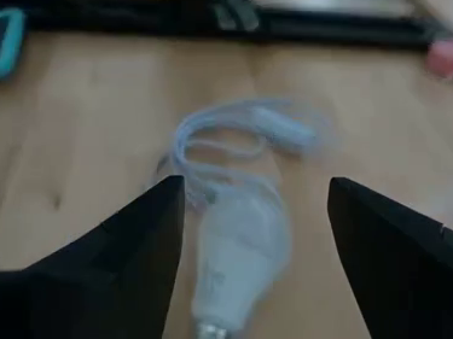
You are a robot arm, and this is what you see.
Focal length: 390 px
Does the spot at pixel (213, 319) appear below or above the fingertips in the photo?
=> below
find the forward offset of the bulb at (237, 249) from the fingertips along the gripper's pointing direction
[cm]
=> 12.8 cm
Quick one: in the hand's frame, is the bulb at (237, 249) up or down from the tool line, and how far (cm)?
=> 12.2 cm down
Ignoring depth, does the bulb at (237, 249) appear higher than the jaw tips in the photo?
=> no
